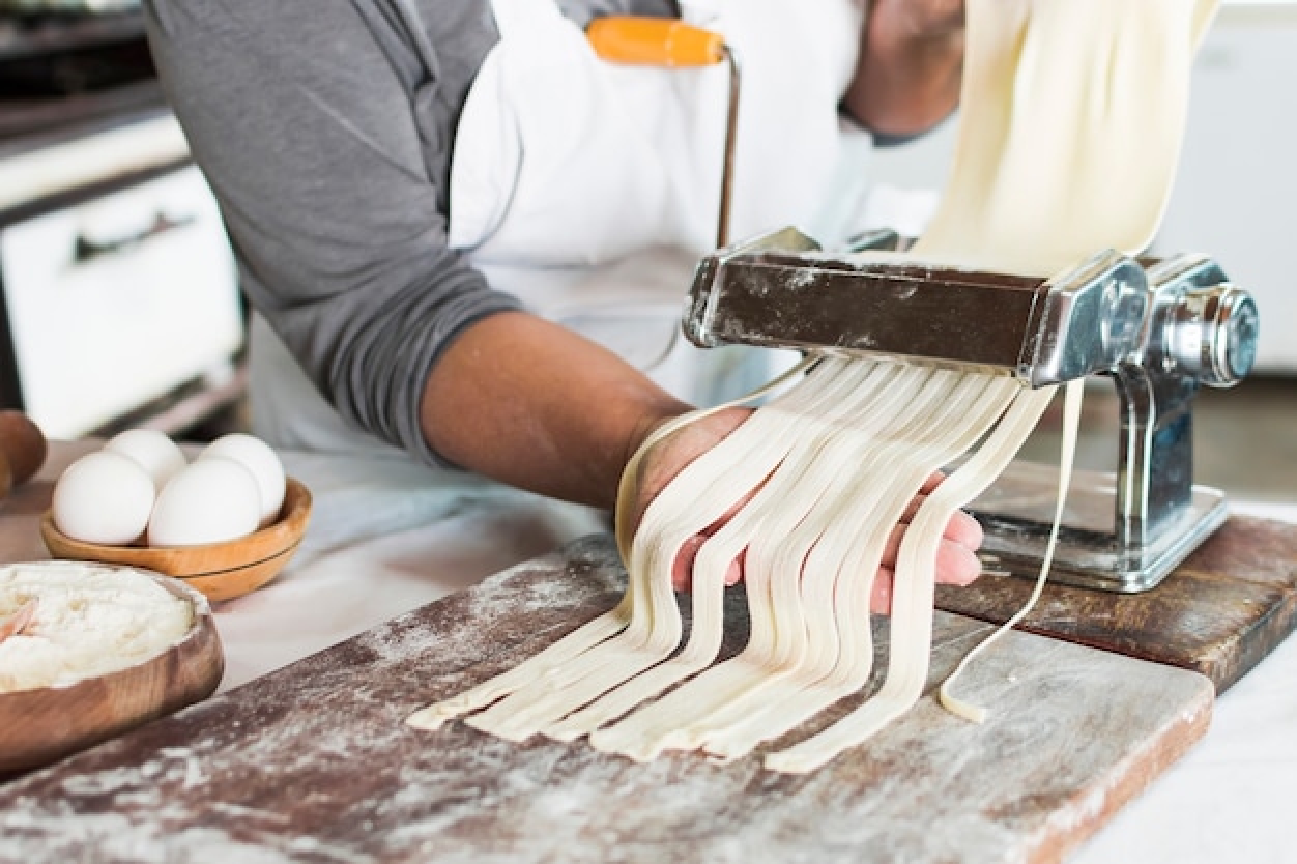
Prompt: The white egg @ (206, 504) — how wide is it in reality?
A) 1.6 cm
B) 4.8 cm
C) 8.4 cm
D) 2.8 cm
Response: B

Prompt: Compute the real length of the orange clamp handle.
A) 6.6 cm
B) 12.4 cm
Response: A

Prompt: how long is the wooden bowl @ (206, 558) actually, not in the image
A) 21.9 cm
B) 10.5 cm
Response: B

